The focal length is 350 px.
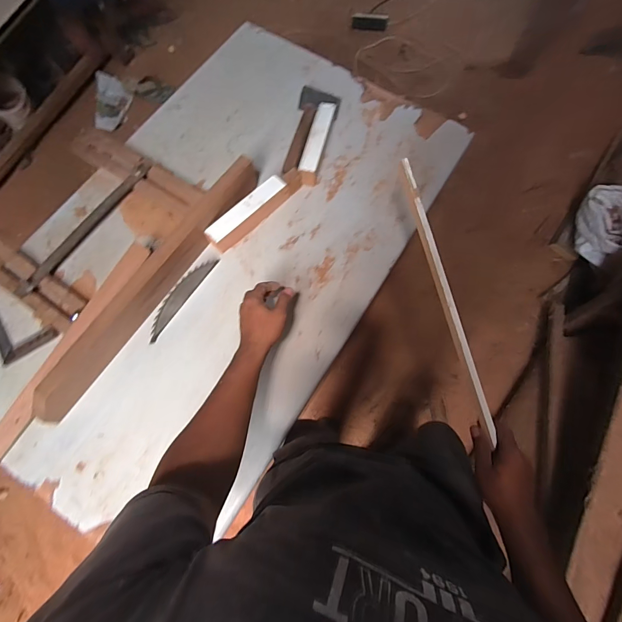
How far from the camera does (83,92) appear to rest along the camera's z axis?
1.769 meters

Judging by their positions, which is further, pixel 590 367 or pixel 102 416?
pixel 590 367

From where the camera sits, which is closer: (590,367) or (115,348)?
(115,348)

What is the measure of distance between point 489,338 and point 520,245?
48.0 cm

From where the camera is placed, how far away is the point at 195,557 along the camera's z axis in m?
0.243

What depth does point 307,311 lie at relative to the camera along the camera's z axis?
76.2 centimetres

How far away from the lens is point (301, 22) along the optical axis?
1803 millimetres

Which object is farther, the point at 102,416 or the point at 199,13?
the point at 199,13

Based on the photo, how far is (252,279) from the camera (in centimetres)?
78.3

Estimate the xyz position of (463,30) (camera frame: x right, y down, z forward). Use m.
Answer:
(0.772, -1.422, 1.799)

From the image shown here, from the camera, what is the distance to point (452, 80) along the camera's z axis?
1.740 meters

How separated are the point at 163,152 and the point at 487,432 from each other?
935 millimetres

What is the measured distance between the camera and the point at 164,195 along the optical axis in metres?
0.831

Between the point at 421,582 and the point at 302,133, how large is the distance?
89.1cm

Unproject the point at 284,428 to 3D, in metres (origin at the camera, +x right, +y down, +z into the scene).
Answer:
(-0.050, 0.225, 0.681)

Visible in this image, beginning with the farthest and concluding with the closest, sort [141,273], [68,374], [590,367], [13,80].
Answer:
[13,80], [590,367], [141,273], [68,374]

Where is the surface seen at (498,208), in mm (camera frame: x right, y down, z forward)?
(958, -523, 1811)

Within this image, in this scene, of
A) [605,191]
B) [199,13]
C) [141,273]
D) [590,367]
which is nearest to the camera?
[141,273]

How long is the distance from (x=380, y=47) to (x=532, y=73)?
742 millimetres

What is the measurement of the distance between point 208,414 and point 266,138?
73.0 cm

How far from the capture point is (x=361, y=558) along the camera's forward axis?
261 millimetres

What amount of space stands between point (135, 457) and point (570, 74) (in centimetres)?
221.6

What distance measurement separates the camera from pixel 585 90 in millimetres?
1573
